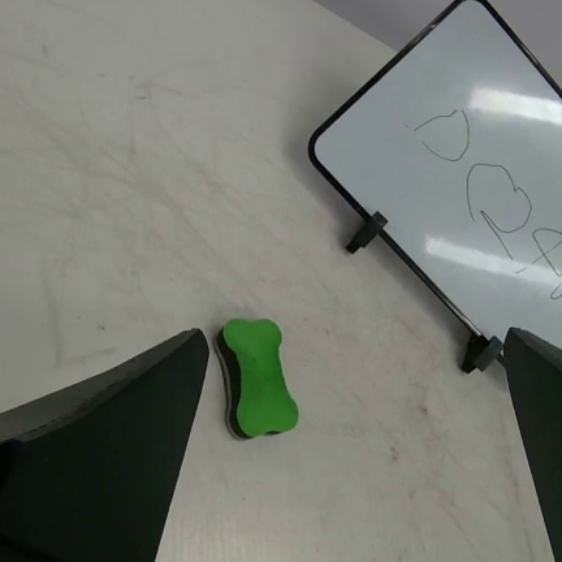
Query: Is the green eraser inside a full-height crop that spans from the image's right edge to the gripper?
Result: no
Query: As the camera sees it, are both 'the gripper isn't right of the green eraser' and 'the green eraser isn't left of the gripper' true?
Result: no
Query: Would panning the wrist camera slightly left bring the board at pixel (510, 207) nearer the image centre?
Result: no
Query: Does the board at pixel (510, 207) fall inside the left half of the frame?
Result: no
